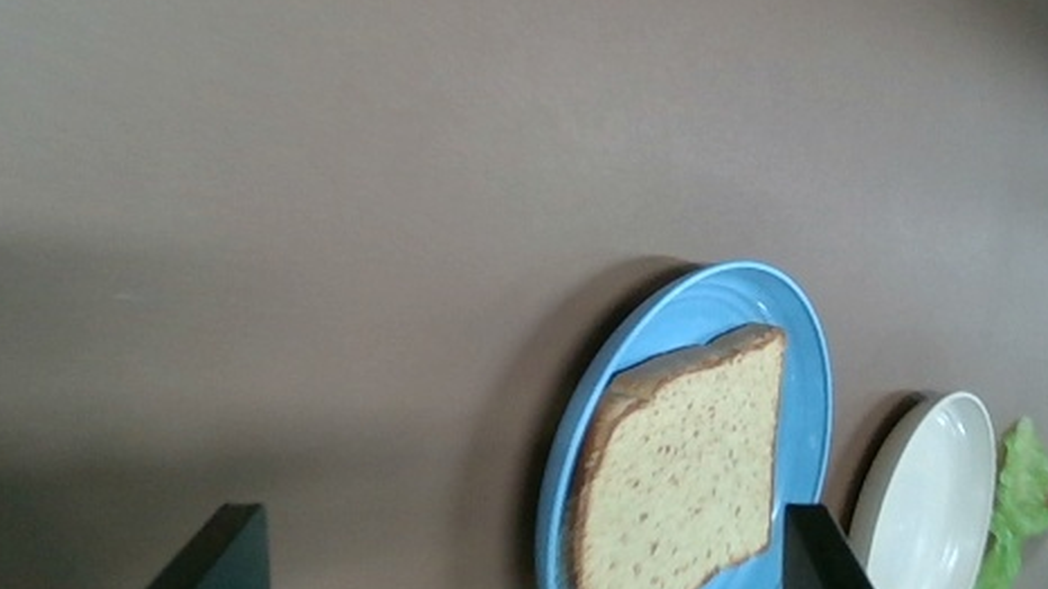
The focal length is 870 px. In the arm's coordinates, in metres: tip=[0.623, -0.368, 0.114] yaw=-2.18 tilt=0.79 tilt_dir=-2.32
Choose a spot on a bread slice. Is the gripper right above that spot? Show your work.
Bread slice: pixel (689, 486)
Where the gripper would land: (243, 353)
Gap right in the image ≈ 0.175 m
Gap up in the image ≈ -0.104 m
Image right, in the arm's axes = (cos(yaw), sin(yaw)) = (cos(-2.18), sin(-2.18)) = (-0.572, -0.820)
Image up, in the arm's axes = (-sin(yaw), cos(yaw)) = (0.820, -0.572)
Move = gap right × image right + gap up × image up = 0.175 × (-0.572, -0.820) + (-0.104) × (0.820, -0.572) = (-0.185, -0.084) m
Target = tip + move = (0.623, -0.368) + (-0.185, -0.084) = (0.438, -0.452) m
Distance to move = √((-0.185)² + (-0.084)²) = 0.203 m
Lined up (within 0.02 m)? 0.203 ≥ 0.02, so no
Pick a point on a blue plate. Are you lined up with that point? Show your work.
Blue plate: pixel (797, 327)
Where the gripper would land: (243, 353)
Gap right in the image ≈ 0.270 m
Gap up in the image ≈ -0.059 m (as if seen from straight overhead; perspective puts the point's pixel above the landing spot)
Image right, in the arm's axes = (cos(yaw), sin(yaw)) = (cos(-2.18), sin(-2.18)) = (-0.572, -0.820)
Image up, in the arm's axes = (-sin(yaw), cos(yaw)) = (0.820, -0.572)
Move = gap right × image right + gap up × image up = 0.270 × (-0.572, -0.820) + (-0.059) × (0.820, -0.572) = (-0.203, -0.188) m
Target = tip + move = (0.623, -0.368) + (-0.203, -0.188) = (0.420, -0.556) m
Distance to move = √((-0.203)² + (-0.188)²) = 0.277 m
Lined up (within 0.02 m)? 0.277 ≥ 0.02, so no
